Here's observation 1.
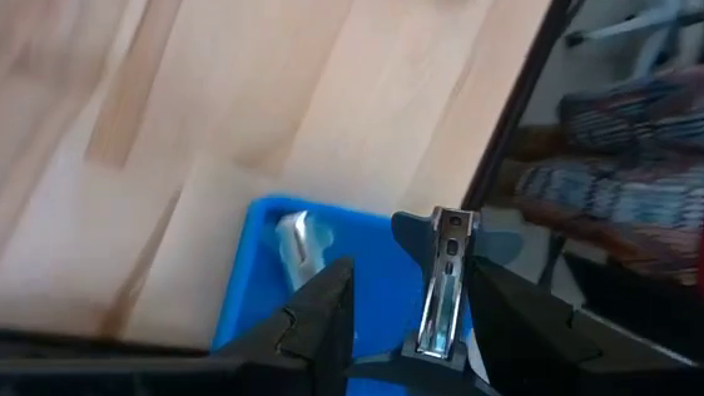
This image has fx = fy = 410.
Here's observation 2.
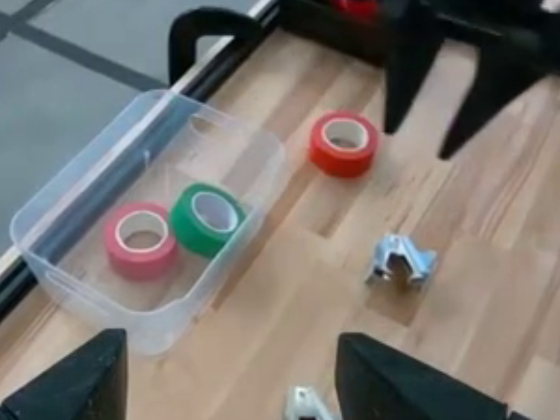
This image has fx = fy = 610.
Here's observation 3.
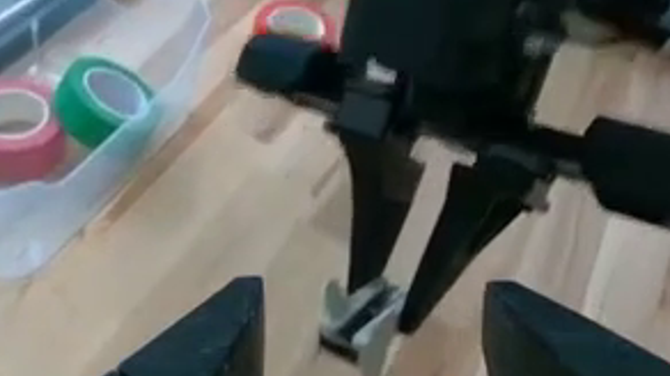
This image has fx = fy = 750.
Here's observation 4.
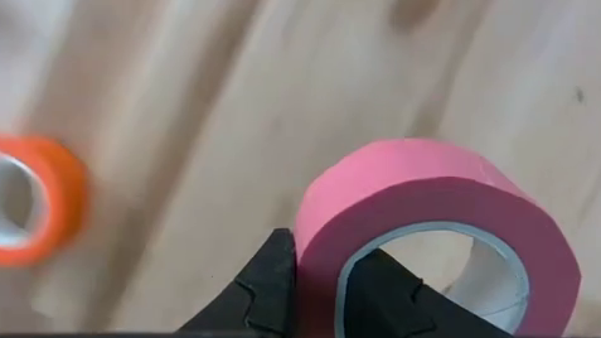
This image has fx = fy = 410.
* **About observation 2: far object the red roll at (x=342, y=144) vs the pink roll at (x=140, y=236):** red roll
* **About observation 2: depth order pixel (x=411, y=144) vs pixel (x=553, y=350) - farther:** pixel (x=411, y=144)
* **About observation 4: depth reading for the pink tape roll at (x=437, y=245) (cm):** 20.0
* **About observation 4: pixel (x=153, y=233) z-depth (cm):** 20.2
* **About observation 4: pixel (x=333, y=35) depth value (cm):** 19.9
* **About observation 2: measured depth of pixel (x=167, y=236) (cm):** 48.6
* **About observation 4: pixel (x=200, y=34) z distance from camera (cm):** 20.0
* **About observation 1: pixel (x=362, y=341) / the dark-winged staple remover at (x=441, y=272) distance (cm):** 20.3
